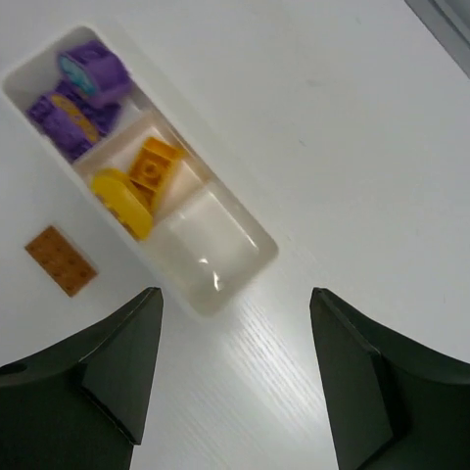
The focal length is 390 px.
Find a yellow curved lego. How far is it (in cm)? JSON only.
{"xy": [113, 186], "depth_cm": 29.4}
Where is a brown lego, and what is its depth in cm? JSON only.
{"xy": [50, 249], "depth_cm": 35.2}
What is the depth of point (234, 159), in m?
0.39
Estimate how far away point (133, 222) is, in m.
0.31
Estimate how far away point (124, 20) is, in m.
0.39
